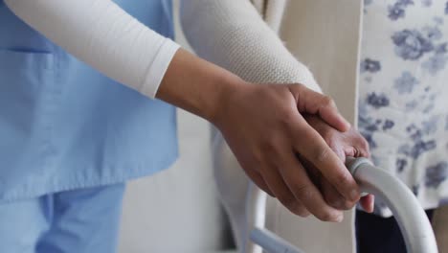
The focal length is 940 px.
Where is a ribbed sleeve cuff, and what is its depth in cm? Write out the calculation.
Location: (159, 68)
Opposite edges: (145, 95), (171, 40)
Size in the image = sqrt((171 - 145)**2 + (95 - 40)**2) = 61 px
Physical size ~ 7.0 cm
Distance from the camera = focal length * physical size / size in the image = 940 * 7.0 / 61 = 107.9 cm
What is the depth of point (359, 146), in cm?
110.1
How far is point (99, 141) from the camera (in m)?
1.337
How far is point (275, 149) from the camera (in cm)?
105.3
